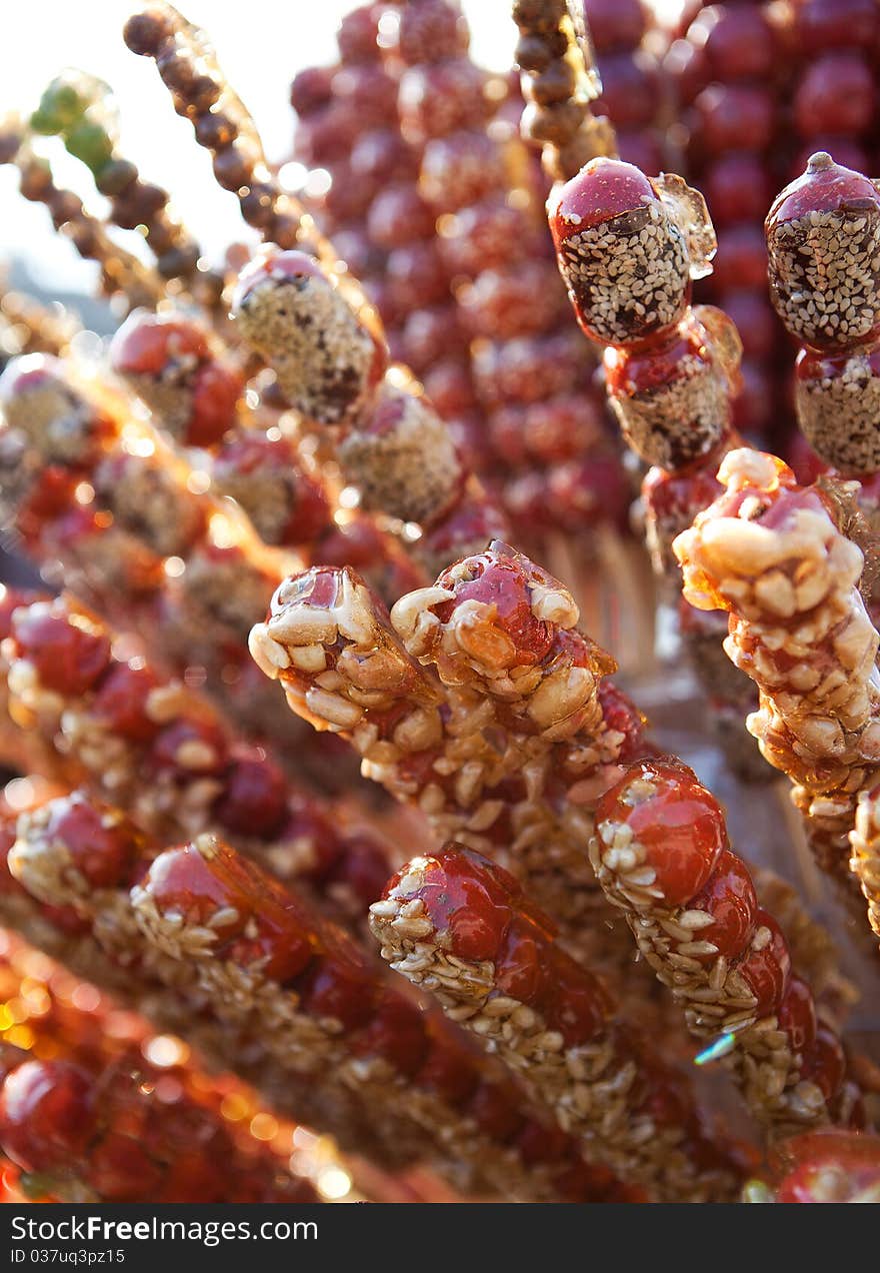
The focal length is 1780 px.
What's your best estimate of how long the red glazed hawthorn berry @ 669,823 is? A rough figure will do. Approx. 26mm.
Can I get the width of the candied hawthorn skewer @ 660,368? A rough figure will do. Approx. 27mm.
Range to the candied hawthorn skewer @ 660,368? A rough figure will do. Approx. 372mm.
